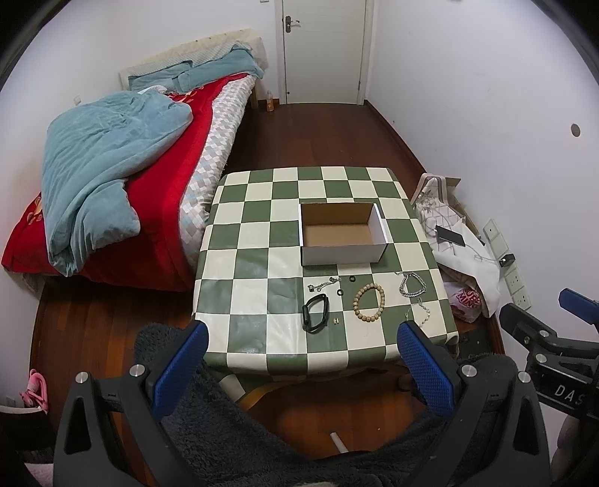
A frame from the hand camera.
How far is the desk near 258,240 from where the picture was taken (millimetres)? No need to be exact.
542

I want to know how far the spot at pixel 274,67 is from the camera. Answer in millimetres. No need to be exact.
1736

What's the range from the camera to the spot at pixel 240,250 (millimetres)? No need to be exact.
527

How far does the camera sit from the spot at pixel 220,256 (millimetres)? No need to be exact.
518

